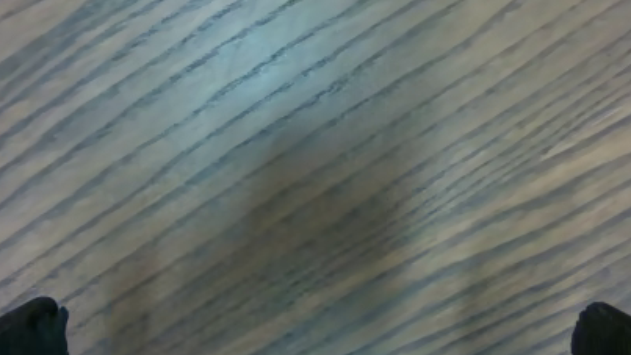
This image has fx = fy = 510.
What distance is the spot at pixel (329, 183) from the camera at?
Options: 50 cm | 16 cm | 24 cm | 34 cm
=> 16 cm
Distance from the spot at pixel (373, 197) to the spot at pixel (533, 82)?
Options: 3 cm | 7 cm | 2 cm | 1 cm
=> 7 cm
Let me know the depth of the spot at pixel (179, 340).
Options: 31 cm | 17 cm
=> 17 cm
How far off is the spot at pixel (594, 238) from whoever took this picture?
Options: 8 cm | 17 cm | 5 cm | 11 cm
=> 17 cm
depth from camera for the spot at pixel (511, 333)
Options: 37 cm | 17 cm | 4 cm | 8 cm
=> 17 cm
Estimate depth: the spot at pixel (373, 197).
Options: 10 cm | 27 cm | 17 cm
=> 17 cm
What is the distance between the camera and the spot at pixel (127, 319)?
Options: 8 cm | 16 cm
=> 16 cm
